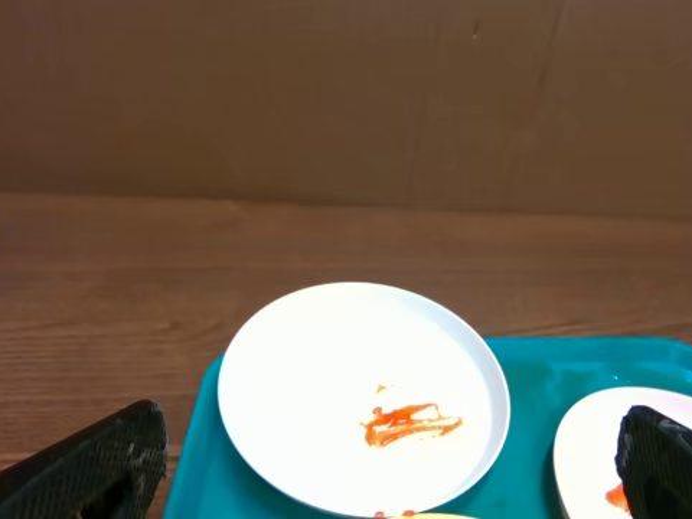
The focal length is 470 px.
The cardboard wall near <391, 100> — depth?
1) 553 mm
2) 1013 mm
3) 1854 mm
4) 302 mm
1)

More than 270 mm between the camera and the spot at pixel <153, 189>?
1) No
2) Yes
2)

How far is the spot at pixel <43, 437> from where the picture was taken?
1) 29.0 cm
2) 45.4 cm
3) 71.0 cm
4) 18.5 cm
1)

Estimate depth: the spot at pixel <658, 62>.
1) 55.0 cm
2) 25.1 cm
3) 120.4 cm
1)

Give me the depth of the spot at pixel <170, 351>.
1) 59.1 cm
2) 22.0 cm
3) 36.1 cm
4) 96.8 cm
3)

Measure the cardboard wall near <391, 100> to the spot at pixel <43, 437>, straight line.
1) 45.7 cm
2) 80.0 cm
1)

